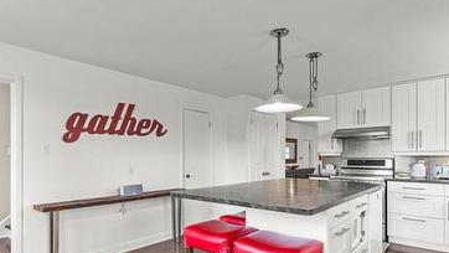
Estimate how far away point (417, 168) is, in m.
4.199
